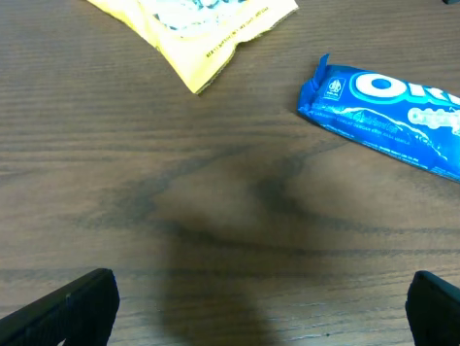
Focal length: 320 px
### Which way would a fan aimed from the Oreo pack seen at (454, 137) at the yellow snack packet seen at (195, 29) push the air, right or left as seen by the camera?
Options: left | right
left

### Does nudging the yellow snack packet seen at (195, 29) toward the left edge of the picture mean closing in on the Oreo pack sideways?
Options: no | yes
no

